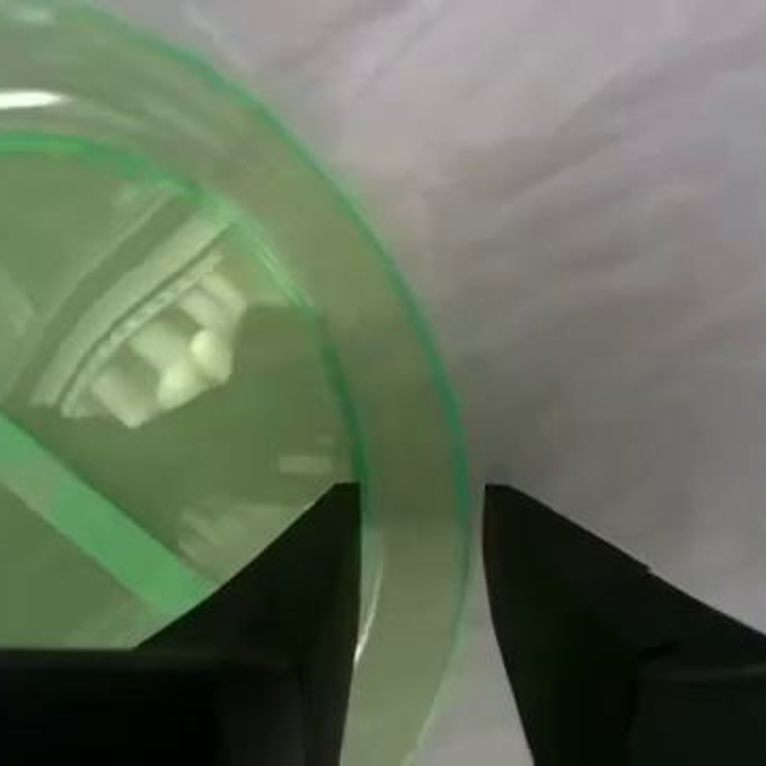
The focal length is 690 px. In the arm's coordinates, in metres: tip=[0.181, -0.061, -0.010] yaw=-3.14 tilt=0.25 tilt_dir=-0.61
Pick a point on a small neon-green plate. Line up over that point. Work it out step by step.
Small neon-green plate: at (52, 384)
Spot straight below the gripper: (426, 488)
Offset right in the picture ≈ -0.069 m
Offset up in the picture ≈ 0.016 m
Picture right, in the arm's axes = (cos(yaw), sin(yaw)) = (cos(-3.14), sin(-3.14)) = (-1.000, -0.002)
Picture up, in the arm's axes = (-sin(yaw), cos(yaw)) = (0.002, -1.000)
Move = offset right · picture right + offset up · picture up = -0.069 · (-1.000, -0.002) + 0.016 · (0.002, -1.000) = (0.069, -0.016) m
New position = tip + move = (0.181, -0.061) + (0.069, -0.016) = (0.250, -0.077) m
Length of the move = √(0.069² + (-0.016)²) = 0.071 m
Lined up before the move (within 0.02 m)? 0.071 ≥ 0.02, so no
